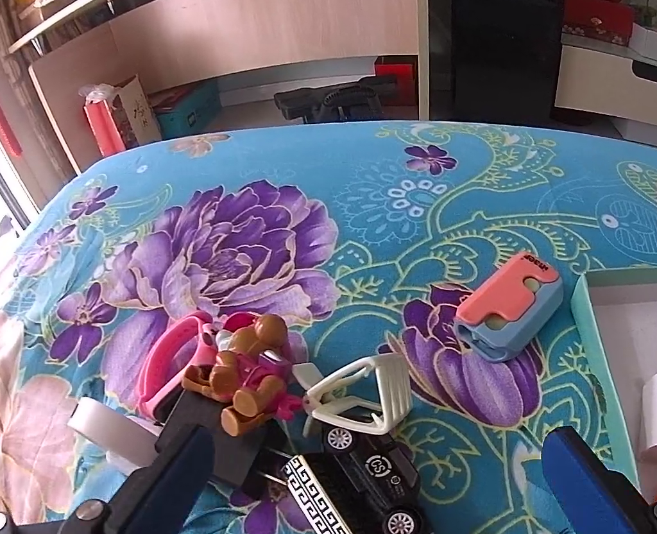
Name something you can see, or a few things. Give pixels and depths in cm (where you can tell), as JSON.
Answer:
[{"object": "black toy car", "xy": [376, 471], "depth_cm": 14.0}, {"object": "pink band", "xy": [167, 365]}, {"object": "dark water dispenser", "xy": [503, 25]}, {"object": "white clip", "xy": [369, 390]}]

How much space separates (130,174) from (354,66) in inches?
48.66

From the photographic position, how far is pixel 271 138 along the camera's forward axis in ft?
1.32

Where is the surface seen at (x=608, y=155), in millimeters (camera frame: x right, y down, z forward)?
(265, -118, 302)

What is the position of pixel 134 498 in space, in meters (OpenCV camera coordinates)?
(-0.045, 0.049, 0.068)

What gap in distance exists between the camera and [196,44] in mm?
1288

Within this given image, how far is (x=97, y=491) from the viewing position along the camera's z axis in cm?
17.0

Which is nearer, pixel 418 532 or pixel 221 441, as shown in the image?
pixel 418 532

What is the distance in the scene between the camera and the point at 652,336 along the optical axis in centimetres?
17.8

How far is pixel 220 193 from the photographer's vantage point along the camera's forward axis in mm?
346

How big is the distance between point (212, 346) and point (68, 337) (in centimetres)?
15.1

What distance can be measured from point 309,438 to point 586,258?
215 millimetres

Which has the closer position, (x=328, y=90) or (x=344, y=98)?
(x=344, y=98)

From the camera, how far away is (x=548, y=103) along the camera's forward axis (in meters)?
1.04

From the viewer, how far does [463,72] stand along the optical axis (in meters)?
1.06

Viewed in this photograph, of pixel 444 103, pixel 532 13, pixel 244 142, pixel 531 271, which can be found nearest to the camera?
pixel 531 271

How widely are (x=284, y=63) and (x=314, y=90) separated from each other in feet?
0.76

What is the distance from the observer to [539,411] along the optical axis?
0.17 meters
